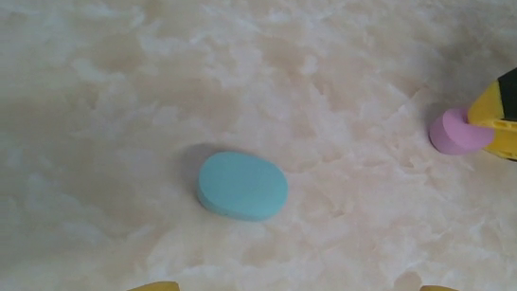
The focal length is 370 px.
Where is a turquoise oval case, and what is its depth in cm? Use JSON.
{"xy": [242, 185], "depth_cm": 24.1}
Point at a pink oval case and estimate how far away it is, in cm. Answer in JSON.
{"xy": [454, 131], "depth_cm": 32.9}
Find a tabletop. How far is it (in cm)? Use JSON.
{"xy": [312, 50], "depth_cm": 34.1}
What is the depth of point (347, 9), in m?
0.380
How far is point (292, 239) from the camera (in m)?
0.264
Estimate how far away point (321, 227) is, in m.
0.275
